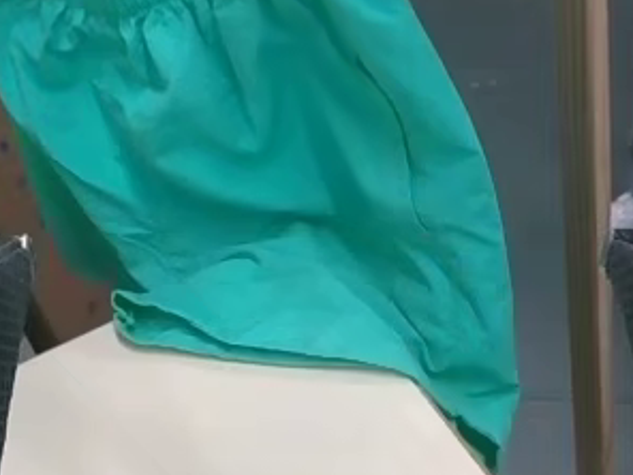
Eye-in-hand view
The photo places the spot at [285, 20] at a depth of 46.7cm.
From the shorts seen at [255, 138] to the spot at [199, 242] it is 7.3cm.
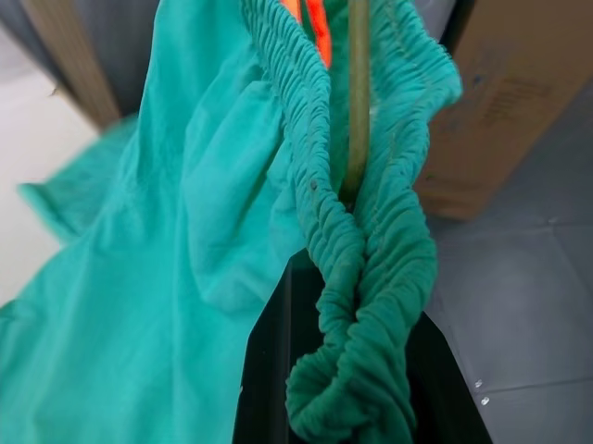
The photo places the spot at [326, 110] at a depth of 8.6cm.
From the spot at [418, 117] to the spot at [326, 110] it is 2.1cm.
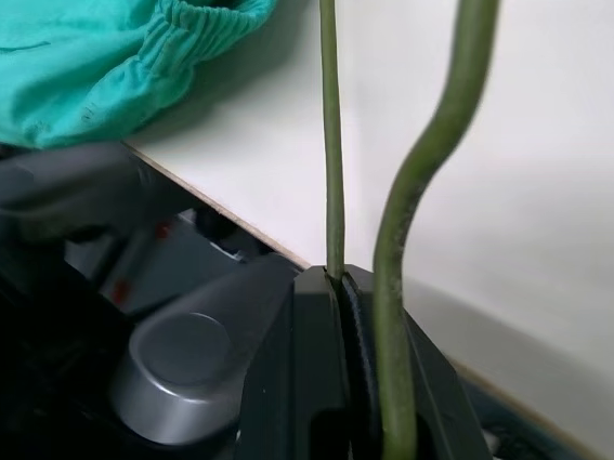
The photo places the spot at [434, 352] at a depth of 6.8cm.
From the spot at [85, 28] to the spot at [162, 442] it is 22.1cm.
